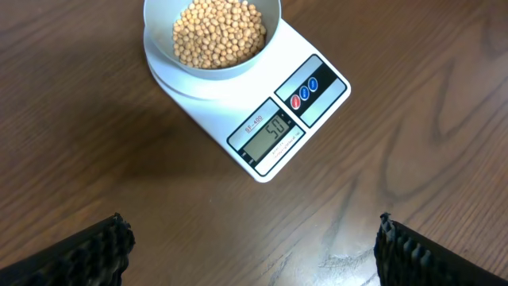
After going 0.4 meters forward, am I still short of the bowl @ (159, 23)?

no

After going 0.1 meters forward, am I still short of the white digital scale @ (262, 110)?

yes

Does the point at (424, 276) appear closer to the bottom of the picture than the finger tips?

Yes.

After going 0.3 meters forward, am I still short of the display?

no

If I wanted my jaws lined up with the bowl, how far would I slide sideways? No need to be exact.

Something like 0.09 meters left.

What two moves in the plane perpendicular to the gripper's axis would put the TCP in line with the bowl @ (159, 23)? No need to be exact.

Move the gripper 0.09 meters left and 0.07 meters up.

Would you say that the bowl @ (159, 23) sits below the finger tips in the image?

No.

